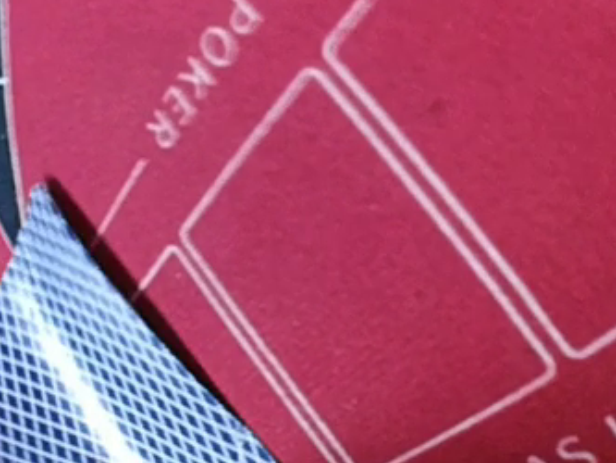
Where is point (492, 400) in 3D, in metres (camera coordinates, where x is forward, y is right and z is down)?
(0.070, 0.022, 0.020)

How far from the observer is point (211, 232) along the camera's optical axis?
8.9 centimetres

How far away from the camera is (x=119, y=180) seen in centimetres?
9.9

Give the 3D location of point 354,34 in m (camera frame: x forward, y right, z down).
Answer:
(0.069, 0.005, -0.022)

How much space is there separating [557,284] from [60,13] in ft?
0.29

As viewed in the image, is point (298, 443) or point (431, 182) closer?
point (431, 182)

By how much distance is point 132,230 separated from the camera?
10.0 cm

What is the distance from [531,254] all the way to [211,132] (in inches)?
1.78

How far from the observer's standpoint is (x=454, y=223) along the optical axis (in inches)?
2.67

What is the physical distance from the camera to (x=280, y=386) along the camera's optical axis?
0.09 metres

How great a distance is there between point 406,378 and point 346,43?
4.1 centimetres

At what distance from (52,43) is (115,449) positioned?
75 mm

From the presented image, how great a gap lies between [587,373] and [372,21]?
0.04 metres

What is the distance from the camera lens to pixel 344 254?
3.04 inches

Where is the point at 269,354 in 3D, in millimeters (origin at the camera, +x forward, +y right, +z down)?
(89, -6, 18)

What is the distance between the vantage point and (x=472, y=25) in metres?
0.06

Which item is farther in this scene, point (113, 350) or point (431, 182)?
point (113, 350)

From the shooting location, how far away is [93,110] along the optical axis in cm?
9.9

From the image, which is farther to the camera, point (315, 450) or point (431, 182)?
point (315, 450)

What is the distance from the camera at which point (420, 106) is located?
66mm

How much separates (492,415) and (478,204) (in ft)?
0.08
